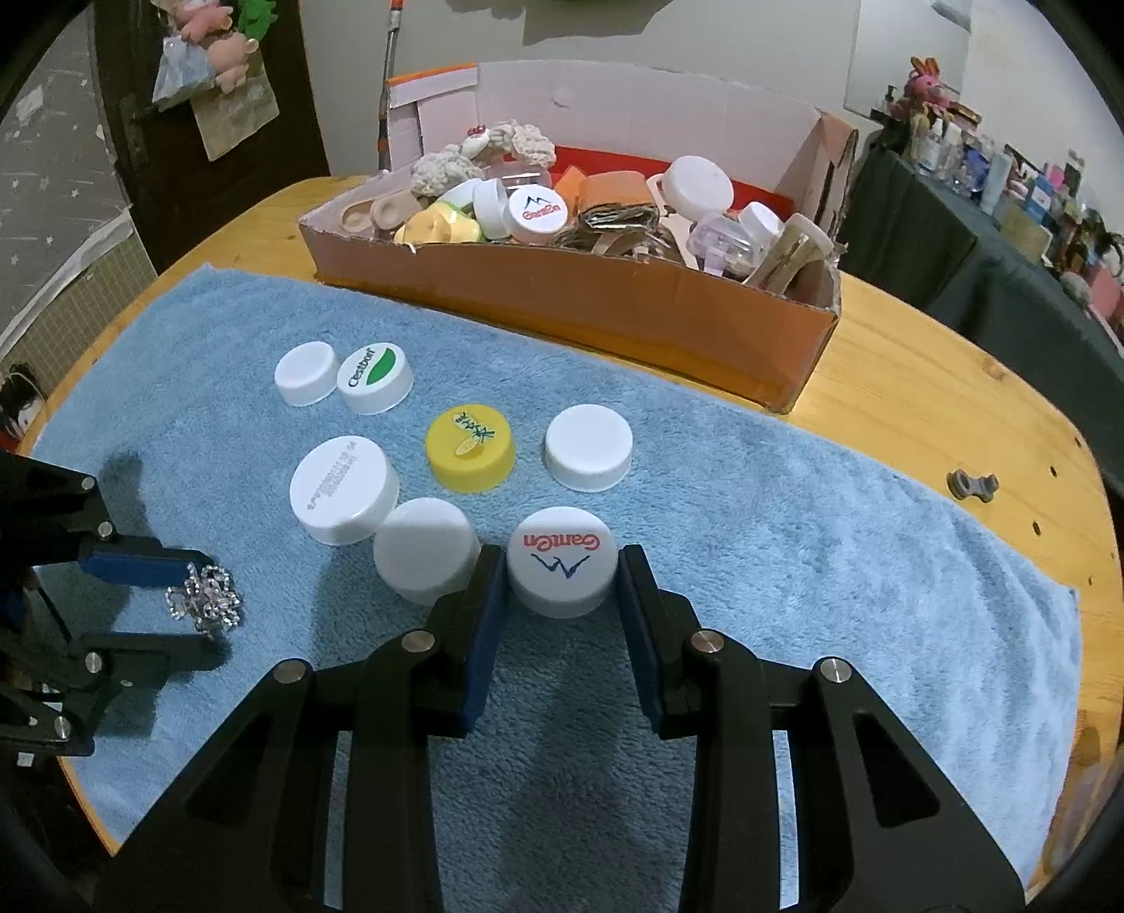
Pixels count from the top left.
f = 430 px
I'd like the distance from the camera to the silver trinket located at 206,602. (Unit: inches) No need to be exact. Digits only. 4
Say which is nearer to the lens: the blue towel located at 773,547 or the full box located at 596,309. blue towel
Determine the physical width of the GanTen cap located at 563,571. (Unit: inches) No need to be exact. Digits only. 1
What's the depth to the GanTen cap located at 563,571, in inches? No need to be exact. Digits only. 4
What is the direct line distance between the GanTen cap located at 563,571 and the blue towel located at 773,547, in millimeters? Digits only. 71
